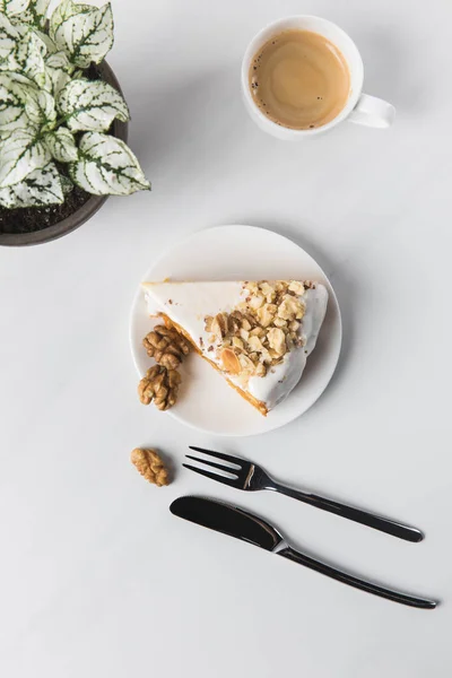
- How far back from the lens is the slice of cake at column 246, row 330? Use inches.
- 27in
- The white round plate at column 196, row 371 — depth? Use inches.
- 29in
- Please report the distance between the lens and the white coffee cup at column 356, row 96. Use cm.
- 69cm
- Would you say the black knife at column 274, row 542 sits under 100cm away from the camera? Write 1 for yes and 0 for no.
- 1
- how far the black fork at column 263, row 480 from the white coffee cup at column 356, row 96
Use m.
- 0.28m
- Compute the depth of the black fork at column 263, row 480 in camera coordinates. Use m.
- 0.74m
